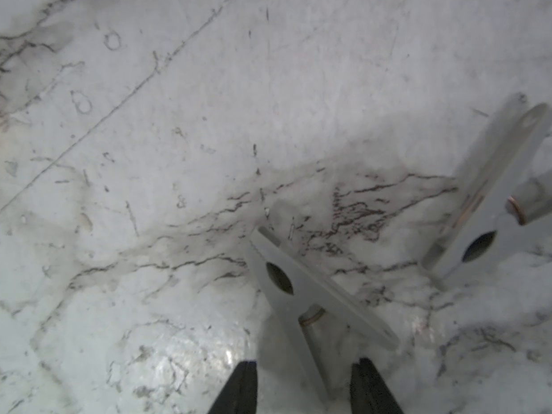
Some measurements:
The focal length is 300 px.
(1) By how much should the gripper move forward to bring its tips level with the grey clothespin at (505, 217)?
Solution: Roughly 1 cm
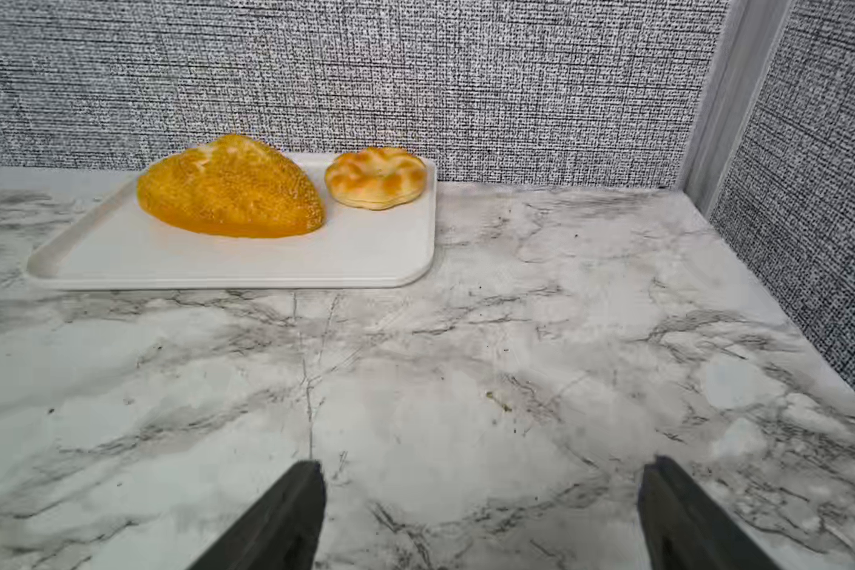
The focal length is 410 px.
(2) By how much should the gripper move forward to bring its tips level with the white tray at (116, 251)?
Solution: Roughly 24 cm
